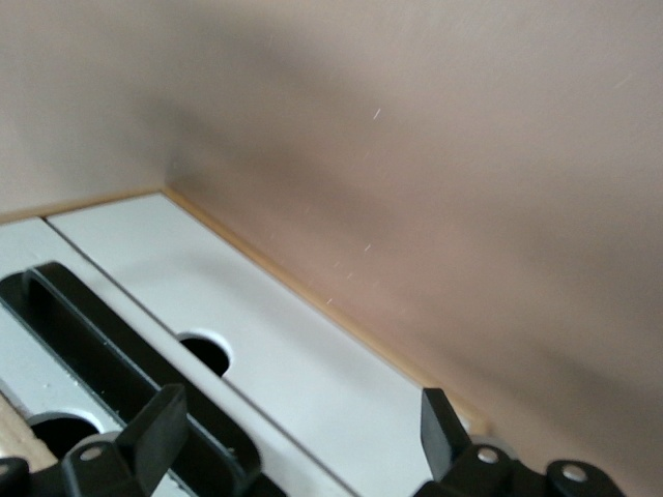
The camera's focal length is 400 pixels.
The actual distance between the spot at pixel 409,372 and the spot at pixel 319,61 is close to 8.7 inches.
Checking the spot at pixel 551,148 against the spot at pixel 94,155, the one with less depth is the spot at pixel 551,148.
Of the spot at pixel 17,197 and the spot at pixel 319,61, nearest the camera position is the spot at pixel 319,61.
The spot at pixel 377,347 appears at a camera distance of 11.7 inches.
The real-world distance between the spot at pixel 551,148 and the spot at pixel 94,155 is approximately 16.6 inches.
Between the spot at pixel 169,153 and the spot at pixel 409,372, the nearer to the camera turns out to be the spot at pixel 409,372.
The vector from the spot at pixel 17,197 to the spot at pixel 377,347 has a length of 21.1 inches.
